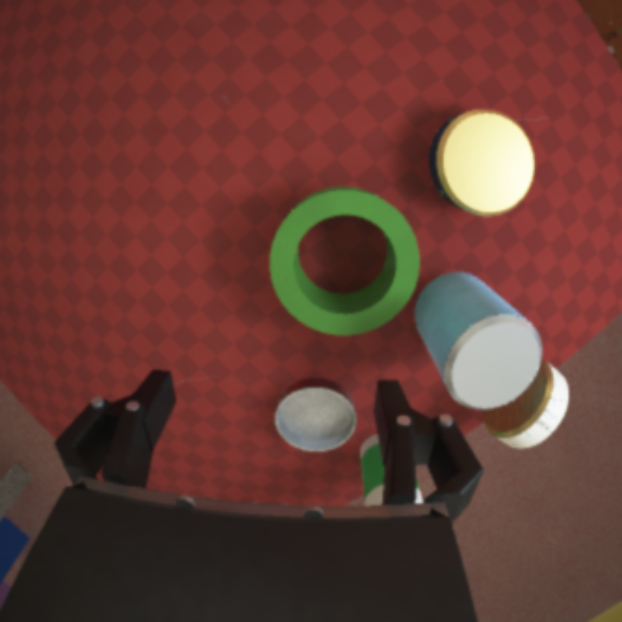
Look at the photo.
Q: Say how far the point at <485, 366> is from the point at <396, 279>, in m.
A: 0.092
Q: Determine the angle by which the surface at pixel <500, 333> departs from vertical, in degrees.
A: 89
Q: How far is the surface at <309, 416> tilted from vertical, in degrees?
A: 90
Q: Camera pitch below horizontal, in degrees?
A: 69
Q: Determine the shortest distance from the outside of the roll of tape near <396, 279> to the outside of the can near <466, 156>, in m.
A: 0.040
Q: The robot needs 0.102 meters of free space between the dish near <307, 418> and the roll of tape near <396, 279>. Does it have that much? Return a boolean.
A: False
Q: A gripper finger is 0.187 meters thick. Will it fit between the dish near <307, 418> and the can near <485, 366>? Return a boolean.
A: False
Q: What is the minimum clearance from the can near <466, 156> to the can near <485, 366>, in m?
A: 0.054
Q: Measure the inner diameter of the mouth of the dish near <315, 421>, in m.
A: 0.073
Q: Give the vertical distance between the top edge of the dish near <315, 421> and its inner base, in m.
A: 0.015
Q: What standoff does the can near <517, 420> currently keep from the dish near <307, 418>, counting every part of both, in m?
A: 0.125
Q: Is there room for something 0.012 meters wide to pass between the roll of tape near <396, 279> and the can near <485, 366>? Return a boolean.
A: True
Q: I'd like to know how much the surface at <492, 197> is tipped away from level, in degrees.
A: 0
